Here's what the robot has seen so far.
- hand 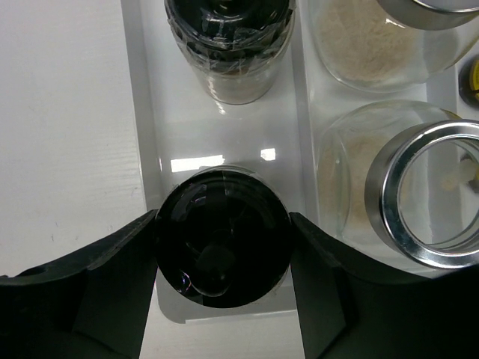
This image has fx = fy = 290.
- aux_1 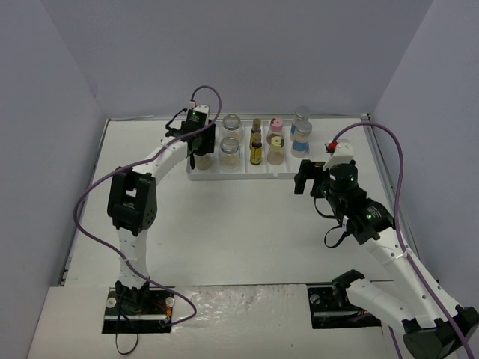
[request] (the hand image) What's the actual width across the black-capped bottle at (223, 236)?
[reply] Roughly 5.8 cm
